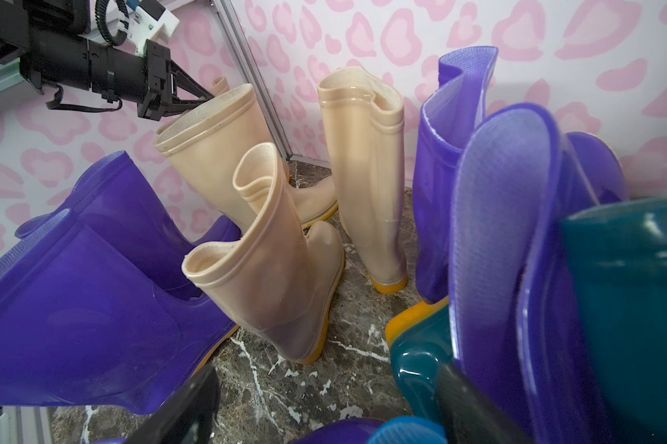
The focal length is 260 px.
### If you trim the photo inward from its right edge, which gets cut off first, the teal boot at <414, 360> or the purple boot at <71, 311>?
The teal boot.

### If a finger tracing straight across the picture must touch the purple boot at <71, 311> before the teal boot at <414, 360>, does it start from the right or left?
Left.

